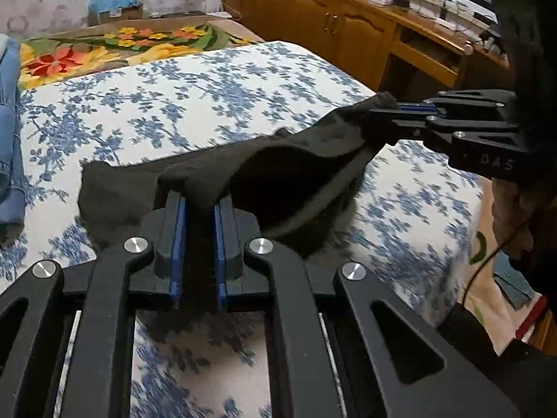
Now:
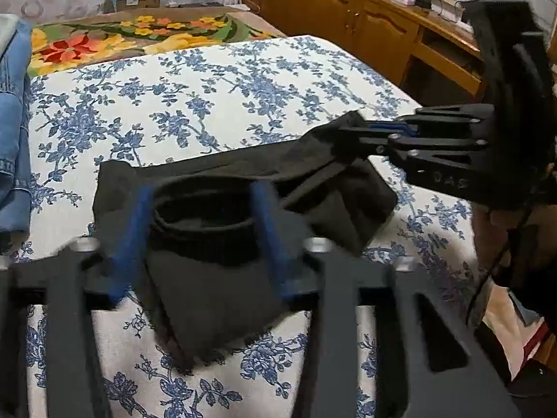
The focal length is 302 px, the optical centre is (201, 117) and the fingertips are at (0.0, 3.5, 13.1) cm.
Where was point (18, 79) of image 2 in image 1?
[10, 92]
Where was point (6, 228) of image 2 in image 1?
[4, 221]
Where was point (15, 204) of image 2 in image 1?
[11, 200]
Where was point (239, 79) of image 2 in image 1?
[210, 85]
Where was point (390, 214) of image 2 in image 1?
[347, 200]
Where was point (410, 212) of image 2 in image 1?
[371, 199]
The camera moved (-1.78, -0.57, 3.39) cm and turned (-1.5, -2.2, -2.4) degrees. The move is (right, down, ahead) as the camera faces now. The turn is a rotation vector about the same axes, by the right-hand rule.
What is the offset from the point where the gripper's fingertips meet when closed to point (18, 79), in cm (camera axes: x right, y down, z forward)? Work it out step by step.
Match in image 1: (10, 92)
Lens distortion: too large to triangulate
Depth ≈ 23.0 cm
Right of the camera ≈ -16.1 cm
Down from the camera ≈ -3.3 cm
From the fingertips = (right, down, depth) - fingertips = (-16.1, -3.3, 23.0) - (0.0, 3.5, 13.1) = (-16.1, -6.8, 9.9) cm
Between the fingers? no
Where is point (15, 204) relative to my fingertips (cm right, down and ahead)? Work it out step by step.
Match in image 1: (11, 200)
Lens distortion: large, but it mostly cancels out here
Without the rotation = (11, 200) rotated by (1.5, 2.2, 2.4) degrees = (25, 182)
Disparity in y = 182 - 204 = -22 px
Pixels from centre = 182 - 117 = 65 px
Depth = (focal length * move down - pixels from centre * move ahead) / disparity = (302 * (-0.57) - 65 * 3.39) / (-22) = (-172.14 - 220.35) / (-22) = -392.49 / (-22) = 17.8 cm
Right of the camera ≈ -13.1 cm
Down from the camera ≈ 6.2 cm
From the fingertips = (right, down, depth) - fingertips = (-13.1, 6.2, 17.8) - (0.0, 3.5, 13.1) = (-13.1, 2.7, 4.7) cm
Between the fingers? no
